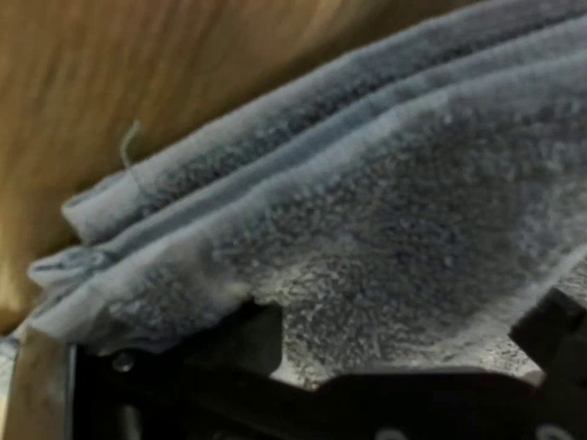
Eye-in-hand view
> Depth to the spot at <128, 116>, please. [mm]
about 99 millimeters
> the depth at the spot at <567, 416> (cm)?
about 7.6 centimeters
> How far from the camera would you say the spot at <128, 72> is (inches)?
about 3.7 inches
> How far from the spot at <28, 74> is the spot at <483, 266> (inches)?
about 4.8 inches
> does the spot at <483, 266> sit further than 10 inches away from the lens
no
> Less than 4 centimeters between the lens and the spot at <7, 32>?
no
